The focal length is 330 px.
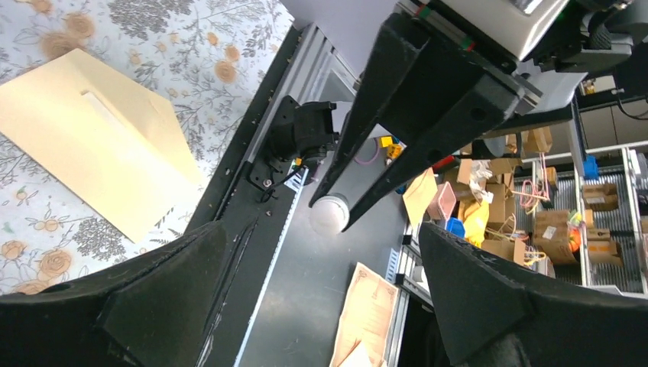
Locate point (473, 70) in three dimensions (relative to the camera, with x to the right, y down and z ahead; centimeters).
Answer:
(6.7, -5.2, 14.7)

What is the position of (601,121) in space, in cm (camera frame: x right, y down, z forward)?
(323.5, -77.3, 381.5)

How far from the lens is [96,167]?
0.405 m

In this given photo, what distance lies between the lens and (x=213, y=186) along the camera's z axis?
0.525 m

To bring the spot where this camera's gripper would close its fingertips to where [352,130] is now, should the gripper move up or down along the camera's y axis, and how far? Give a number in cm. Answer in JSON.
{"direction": "up", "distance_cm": 5.0}

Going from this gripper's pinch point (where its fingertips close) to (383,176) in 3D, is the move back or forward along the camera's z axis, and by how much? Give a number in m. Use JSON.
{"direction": "forward", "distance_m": 0.041}

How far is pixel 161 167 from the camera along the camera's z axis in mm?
462

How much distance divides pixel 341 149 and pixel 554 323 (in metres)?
0.143

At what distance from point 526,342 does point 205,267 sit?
0.335 ft

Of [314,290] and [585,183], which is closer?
[314,290]

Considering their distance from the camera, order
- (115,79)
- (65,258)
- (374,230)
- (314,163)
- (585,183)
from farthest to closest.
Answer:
(585,183), (374,230), (314,163), (115,79), (65,258)

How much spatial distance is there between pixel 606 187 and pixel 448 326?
438.7cm

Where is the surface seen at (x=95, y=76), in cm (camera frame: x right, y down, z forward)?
(-29.4, -14.1, 41.6)

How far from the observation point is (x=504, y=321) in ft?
0.255

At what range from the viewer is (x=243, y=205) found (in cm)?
55.0

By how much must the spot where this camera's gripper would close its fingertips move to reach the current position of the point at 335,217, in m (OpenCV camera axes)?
(0.007, -0.005, 0.004)

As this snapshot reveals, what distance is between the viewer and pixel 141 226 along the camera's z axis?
43.3 cm

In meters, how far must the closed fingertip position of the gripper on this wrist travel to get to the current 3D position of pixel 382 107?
0.072

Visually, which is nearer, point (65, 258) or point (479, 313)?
point (479, 313)

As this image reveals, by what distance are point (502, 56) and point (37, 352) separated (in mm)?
180

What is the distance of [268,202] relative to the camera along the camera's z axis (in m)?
0.586

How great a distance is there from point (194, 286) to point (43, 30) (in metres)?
0.454

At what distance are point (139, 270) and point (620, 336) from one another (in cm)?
10.2

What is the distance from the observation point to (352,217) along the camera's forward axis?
0.205 m

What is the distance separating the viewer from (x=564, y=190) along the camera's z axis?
3.691 m

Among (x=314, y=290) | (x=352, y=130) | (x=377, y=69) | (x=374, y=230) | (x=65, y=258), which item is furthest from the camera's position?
(x=374, y=230)

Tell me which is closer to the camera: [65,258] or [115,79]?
[65,258]
